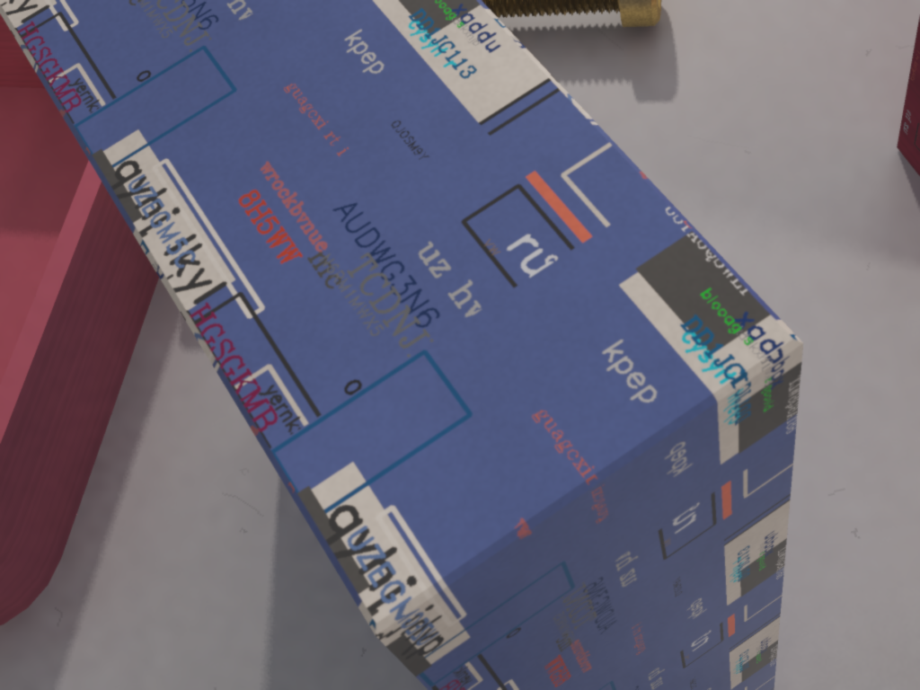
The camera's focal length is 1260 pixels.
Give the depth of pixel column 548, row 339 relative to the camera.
15 cm
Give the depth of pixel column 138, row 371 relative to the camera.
40 cm
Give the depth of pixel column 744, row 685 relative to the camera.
27 cm
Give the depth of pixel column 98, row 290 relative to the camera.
39 cm
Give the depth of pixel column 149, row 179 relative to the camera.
17 cm
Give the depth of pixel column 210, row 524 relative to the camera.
37 cm
